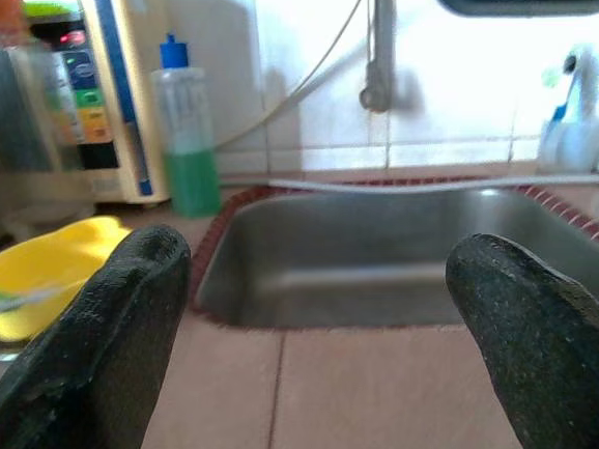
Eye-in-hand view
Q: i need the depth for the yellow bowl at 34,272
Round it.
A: Maybe 12 inches.
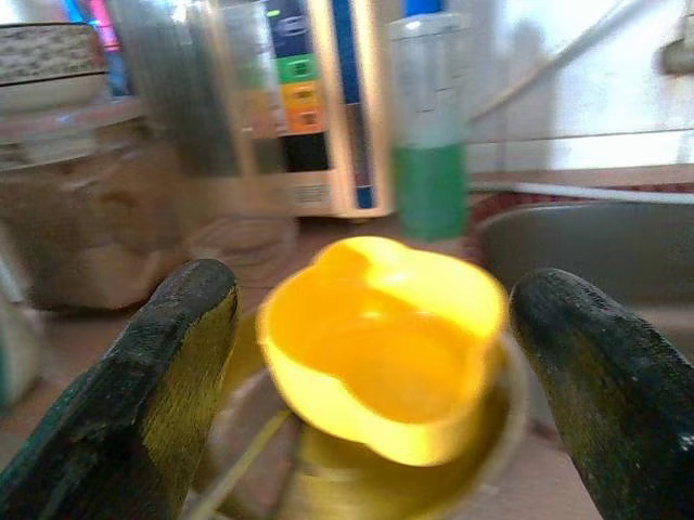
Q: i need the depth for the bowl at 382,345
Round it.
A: Maybe 9 inches.
